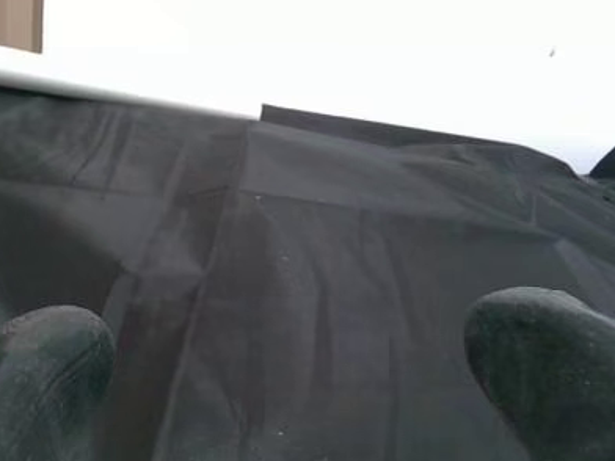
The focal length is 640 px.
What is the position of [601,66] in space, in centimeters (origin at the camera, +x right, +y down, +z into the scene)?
(26.7, -14.9, 62.3)

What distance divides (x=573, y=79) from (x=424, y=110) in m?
0.14

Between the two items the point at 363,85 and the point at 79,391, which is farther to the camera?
the point at 363,85

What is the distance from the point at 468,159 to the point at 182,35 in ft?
0.92

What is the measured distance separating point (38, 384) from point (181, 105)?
0.47 meters

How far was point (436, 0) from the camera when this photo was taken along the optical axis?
590 mm

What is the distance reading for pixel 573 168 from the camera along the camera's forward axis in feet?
2.10

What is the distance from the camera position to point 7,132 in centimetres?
39.6

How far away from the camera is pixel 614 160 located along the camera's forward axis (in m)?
0.62

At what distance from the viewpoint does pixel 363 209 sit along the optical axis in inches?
16.70

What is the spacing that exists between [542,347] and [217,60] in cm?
54.8

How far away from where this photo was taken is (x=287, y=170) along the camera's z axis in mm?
458

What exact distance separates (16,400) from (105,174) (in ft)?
1.09

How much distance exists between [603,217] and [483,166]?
0.341 ft

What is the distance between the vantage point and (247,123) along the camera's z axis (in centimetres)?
54.2

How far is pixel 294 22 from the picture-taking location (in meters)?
0.59

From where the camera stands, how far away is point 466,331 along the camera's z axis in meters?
0.10

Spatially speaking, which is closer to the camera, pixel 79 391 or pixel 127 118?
pixel 79 391

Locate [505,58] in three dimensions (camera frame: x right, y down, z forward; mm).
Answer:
(180, -156, 613)

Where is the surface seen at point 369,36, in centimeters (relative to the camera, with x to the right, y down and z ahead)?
(5.5, -17.5, 59.5)
